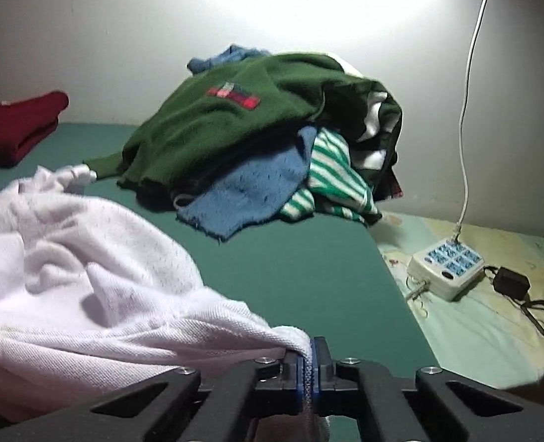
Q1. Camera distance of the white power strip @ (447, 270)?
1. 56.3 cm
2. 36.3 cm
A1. 1

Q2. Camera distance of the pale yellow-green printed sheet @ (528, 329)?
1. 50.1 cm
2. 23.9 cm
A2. 1

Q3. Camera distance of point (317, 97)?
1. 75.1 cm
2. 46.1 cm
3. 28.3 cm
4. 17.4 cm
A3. 2

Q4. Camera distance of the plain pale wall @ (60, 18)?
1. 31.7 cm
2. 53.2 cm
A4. 2

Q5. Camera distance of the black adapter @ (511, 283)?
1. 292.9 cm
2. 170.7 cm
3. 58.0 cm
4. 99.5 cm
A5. 3

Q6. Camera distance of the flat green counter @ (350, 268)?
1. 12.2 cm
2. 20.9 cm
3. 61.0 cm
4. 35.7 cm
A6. 4

